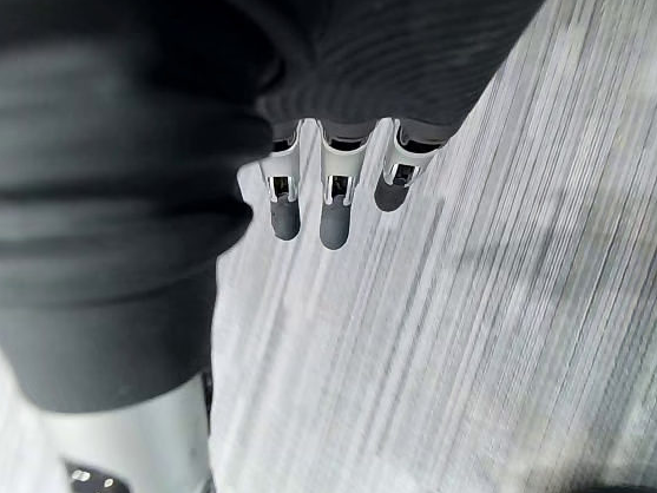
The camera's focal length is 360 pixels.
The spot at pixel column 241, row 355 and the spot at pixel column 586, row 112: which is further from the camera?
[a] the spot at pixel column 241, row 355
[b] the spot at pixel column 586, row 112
a
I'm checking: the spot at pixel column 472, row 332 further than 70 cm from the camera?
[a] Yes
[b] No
b
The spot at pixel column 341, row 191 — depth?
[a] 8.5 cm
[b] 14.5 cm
b
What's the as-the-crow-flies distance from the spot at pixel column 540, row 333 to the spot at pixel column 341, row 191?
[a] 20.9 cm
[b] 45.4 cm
b
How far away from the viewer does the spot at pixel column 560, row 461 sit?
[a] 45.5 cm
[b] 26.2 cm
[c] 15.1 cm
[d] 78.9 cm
a
